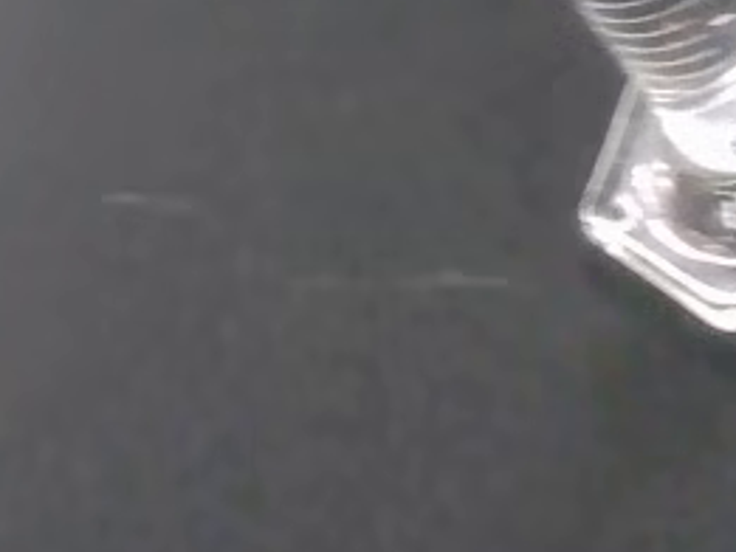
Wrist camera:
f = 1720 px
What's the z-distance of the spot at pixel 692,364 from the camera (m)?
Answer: It's 0.231 m away.
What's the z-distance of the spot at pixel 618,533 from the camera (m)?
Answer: I'd say 0.222 m.
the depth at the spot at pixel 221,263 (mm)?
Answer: It's 302 mm away.
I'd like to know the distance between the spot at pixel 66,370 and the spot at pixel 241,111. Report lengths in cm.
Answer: 6.0 cm
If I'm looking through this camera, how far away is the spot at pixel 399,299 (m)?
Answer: It's 0.271 m away.
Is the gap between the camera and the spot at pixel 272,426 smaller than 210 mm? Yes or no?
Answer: no
